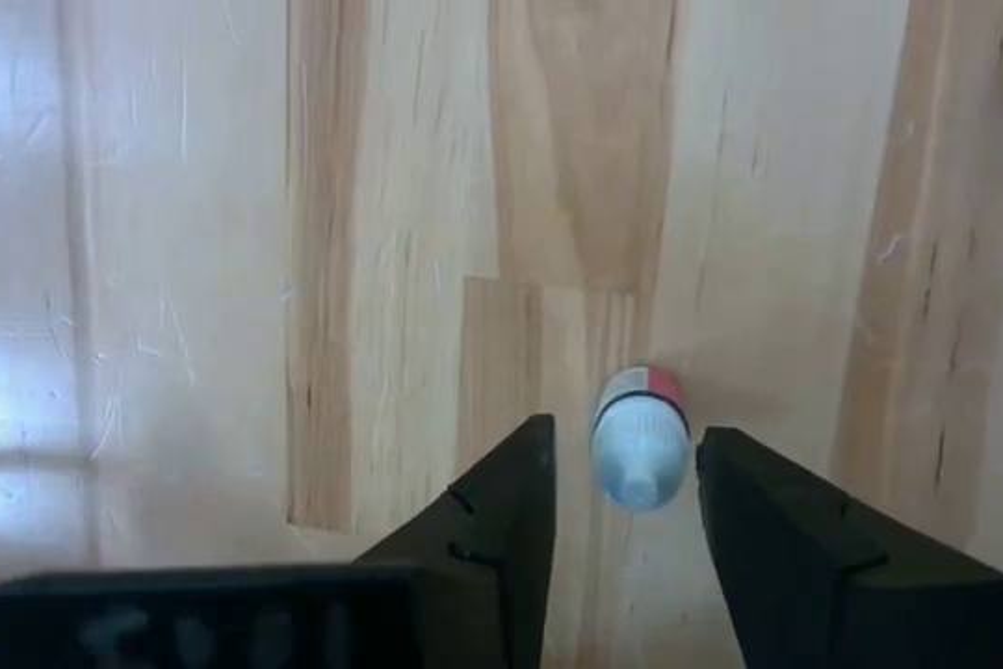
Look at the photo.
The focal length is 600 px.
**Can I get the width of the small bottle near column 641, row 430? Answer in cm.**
1.7cm or so.

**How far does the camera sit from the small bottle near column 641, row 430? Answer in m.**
Its depth is about 0.107m.

